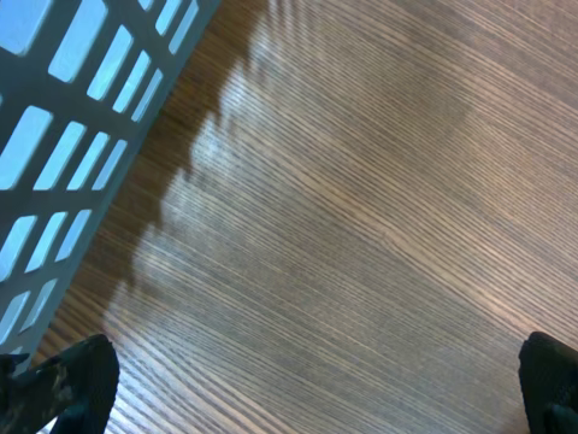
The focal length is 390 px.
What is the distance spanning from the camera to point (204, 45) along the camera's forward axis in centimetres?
23.9

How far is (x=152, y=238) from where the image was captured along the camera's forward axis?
0.24 meters

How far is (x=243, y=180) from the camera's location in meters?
0.24

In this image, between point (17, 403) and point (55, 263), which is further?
point (55, 263)

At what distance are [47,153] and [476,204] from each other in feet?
0.72

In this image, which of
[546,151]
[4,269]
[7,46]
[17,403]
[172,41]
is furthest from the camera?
[546,151]

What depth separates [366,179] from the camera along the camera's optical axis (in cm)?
23.4

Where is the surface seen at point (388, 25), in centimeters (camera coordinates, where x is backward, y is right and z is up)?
(-23.4, 6.1, 11.6)

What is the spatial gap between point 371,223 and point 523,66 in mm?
136

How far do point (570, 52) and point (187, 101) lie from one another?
238 mm

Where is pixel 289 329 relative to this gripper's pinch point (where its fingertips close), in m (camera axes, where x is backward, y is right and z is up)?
(-0.141, -0.006, -0.034)

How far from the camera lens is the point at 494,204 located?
23.0cm

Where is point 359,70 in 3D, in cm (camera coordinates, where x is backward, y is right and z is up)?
(-23.4, 4.3, 8.9)

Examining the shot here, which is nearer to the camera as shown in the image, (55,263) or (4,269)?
(4,269)

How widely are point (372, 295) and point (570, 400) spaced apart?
0.17 meters

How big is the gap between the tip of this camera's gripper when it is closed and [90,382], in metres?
0.05

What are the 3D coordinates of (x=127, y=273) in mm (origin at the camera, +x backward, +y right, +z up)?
(-240, -96, -33)

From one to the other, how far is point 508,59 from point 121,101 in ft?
0.73

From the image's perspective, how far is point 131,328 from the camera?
0.788 feet

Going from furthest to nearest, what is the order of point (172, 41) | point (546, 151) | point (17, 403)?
1. point (546, 151)
2. point (172, 41)
3. point (17, 403)

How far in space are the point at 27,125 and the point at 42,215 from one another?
0.05 m

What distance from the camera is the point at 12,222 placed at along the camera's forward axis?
15.9 cm

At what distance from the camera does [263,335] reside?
0.776 ft

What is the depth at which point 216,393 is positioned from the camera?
23.8cm

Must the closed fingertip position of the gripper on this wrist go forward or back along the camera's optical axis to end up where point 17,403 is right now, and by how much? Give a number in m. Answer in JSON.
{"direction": "back", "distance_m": 0.026}

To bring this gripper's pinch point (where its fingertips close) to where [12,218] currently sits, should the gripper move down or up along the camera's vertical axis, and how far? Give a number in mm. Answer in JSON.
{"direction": "up", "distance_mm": 33}

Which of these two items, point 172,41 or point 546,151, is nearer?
point 172,41
